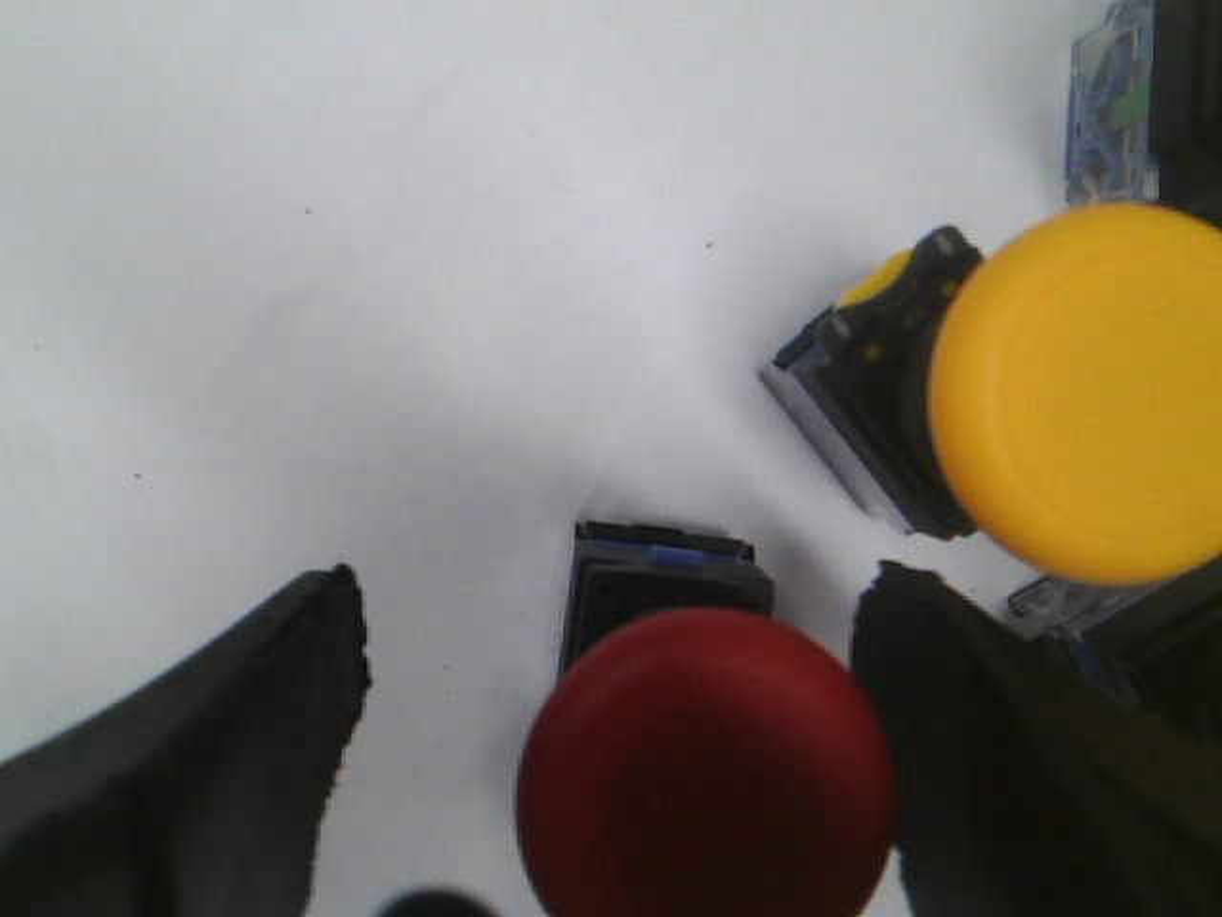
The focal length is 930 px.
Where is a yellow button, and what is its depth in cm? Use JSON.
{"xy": [1075, 381], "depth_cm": 9.3}
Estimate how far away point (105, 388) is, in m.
0.160
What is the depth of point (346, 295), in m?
0.162
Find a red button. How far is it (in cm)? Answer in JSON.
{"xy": [707, 778], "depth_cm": 9.4}
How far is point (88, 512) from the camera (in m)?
0.160
